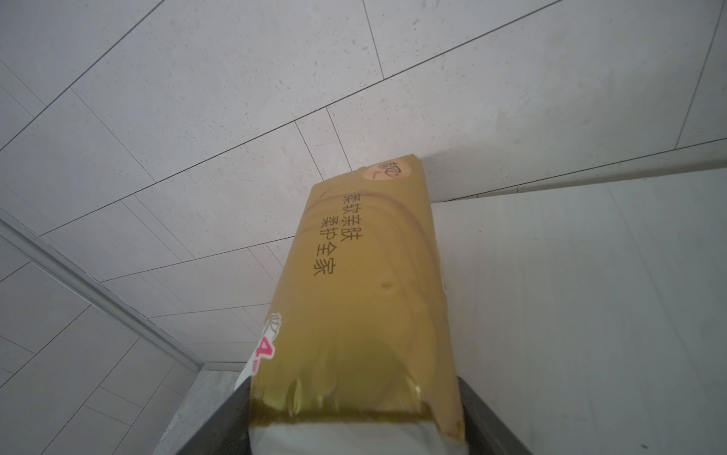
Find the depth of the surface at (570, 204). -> Looking through the camera, the surface at (570, 204) is about 0.186 metres away.
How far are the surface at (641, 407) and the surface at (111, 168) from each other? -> In the real scene, the surface at (641, 407) and the surface at (111, 168) are separated by 0.553 metres, point to point.
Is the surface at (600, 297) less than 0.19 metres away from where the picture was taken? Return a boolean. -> true
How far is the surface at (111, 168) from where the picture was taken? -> The z-distance from the camera to the surface at (111, 168) is 0.365 metres.
